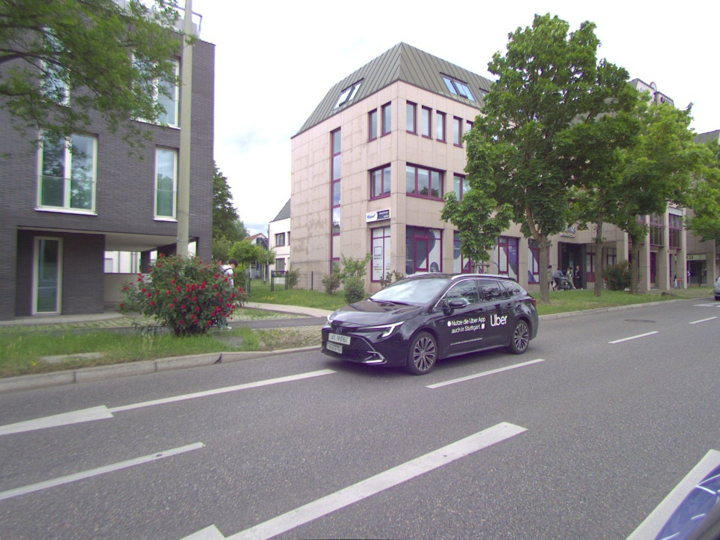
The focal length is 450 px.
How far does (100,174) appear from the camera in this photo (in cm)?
1530

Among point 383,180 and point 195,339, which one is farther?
point 383,180

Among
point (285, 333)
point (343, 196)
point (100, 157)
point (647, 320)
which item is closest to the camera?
point (285, 333)

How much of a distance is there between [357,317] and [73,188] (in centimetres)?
1318

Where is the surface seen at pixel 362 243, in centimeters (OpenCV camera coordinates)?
(17, -149, 2584)

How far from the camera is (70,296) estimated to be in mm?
15916

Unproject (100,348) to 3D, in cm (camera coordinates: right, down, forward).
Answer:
(-430, 125, 734)

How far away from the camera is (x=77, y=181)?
15066 mm

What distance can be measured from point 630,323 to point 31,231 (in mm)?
19331

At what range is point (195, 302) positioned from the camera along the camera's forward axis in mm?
8204

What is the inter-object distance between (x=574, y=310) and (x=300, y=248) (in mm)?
20433

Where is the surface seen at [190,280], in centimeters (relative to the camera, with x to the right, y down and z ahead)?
(-326, 19, 853)

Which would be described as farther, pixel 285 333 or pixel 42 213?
pixel 42 213

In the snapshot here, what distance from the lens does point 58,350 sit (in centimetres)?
700

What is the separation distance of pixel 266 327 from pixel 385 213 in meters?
13.7

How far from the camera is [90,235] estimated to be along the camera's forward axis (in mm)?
16318

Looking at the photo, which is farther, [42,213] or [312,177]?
[312,177]

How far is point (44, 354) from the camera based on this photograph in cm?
673

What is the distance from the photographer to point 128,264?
3860 centimetres

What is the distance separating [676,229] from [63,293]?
141 feet

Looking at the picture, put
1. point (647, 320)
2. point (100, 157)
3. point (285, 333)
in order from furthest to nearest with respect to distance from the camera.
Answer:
1. point (100, 157)
2. point (647, 320)
3. point (285, 333)

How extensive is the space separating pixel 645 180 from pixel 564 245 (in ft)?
58.7

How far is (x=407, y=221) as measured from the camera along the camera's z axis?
78.8 feet
